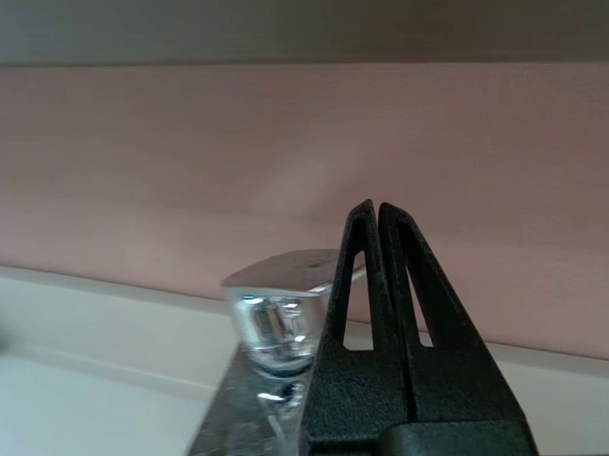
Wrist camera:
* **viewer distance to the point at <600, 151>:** 16.8 centimeters
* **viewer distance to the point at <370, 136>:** 20.7 centimeters
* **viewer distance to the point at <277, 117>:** 22.3 centimeters
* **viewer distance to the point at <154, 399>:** 31.7 centimeters
